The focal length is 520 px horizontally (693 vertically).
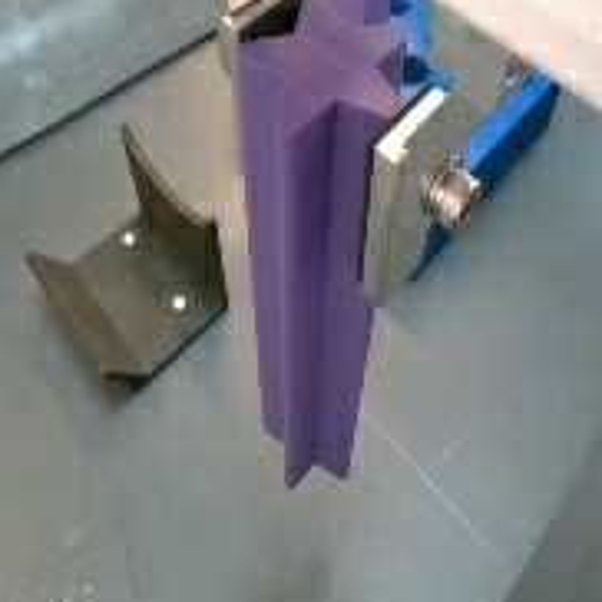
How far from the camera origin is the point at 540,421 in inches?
14.26

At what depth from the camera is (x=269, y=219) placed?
14.9 cm

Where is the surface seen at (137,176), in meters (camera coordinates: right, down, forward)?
(-0.137, -0.078, 0.432)

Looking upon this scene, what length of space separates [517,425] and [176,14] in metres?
0.50

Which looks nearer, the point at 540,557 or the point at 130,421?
the point at 540,557

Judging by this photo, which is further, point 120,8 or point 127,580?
point 120,8

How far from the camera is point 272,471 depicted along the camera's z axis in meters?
0.35

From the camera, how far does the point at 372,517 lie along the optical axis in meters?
0.33

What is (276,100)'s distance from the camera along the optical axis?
125 millimetres

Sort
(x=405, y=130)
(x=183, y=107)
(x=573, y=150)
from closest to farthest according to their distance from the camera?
(x=405, y=130), (x=573, y=150), (x=183, y=107)

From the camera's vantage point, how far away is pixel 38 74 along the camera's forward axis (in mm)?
533

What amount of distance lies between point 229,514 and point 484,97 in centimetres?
28.5

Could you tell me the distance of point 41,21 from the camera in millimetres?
536

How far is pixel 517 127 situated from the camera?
45.7 centimetres

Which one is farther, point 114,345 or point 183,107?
point 183,107

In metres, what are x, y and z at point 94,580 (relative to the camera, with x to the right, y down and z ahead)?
(-0.128, 0.130, 0.316)

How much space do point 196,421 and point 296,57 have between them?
27.6cm

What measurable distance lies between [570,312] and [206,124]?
14.51 inches

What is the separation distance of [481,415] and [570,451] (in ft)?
0.20

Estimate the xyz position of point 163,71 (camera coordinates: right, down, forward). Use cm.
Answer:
(-15.7, -19.7, 58.9)

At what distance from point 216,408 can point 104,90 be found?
334mm

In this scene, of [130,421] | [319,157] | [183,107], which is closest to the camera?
[319,157]

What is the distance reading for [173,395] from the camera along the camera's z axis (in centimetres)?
37.9
